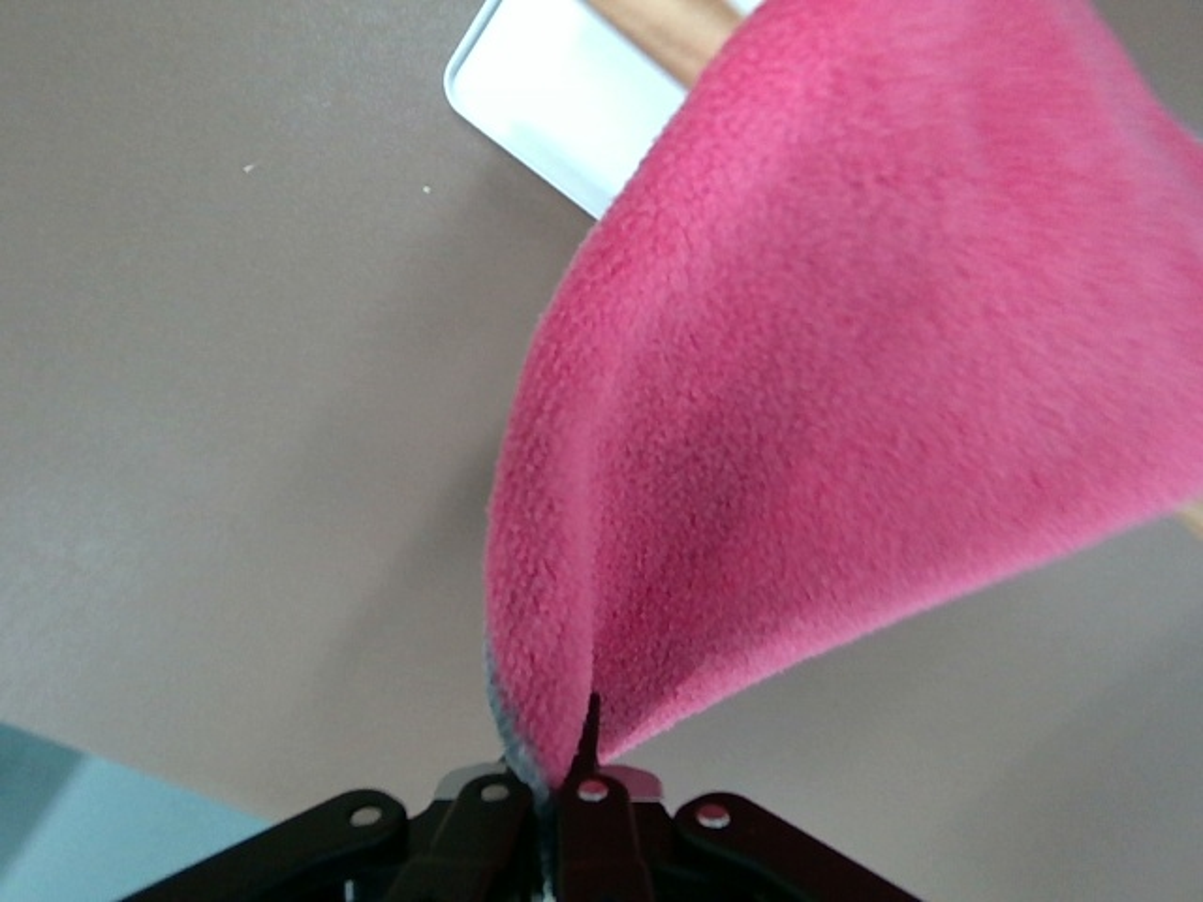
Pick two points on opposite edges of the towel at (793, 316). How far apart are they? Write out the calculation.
True span ≈ 12.8 cm
Endpoints: (692, 93), (926, 610)
Apparent span = √((926 - 692)² + (610 - 93)²) = 567 px
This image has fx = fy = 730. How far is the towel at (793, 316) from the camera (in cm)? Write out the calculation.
Distance from the camera = focal length · true span / apparent span = 730 · 12.8 / 567 = 16.5 cm
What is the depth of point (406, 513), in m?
0.282
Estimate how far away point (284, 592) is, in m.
0.290
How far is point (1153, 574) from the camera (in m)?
0.339
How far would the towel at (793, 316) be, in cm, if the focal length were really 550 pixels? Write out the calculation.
Distance from the camera = focal length · true span / apparent span = 550 · 12.8 / 567 = 12.4 cm
